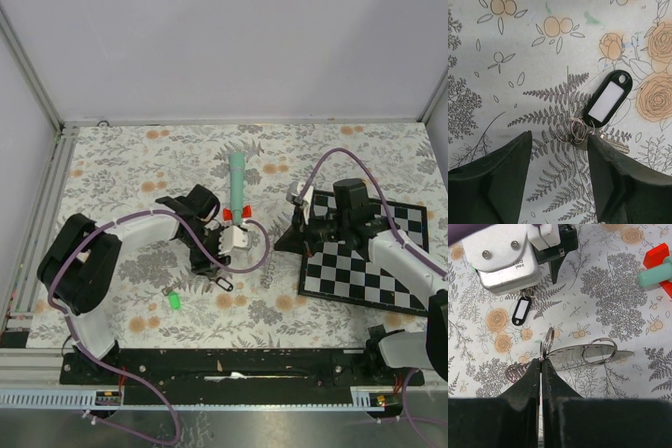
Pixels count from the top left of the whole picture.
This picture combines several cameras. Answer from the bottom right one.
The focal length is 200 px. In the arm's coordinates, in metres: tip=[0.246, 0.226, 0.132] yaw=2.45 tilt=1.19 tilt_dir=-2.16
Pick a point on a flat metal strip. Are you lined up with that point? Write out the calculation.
Flat metal strip: at (576, 355)
Where the gripper would land if lowered vertically: (568, 379)
Offset right in the picture: about 0.012 m
Offset up in the picture: about 0.031 m
Picture right, in the arm's axes = (cos(yaw), sin(yaw)) = (cos(2.45), sin(2.45)) = (-0.770, 0.638)
Picture up, in the arm's axes = (-sin(yaw), cos(yaw)) = (-0.638, -0.770)
Move = offset right * picture right + offset up * picture up = 0.012 * (-0.770, 0.638) + 0.031 * (-0.638, -0.770) = (-0.029, -0.016) m
Goal = tip + move = (0.246, 0.226) + (-0.029, -0.016) = (0.217, 0.210) m
Length of the move = sqrt((-0.029)^2 + (-0.016)^2) = 0.033 m
Lined up (within 0.02 m)? 0.033 >= 0.02, so no
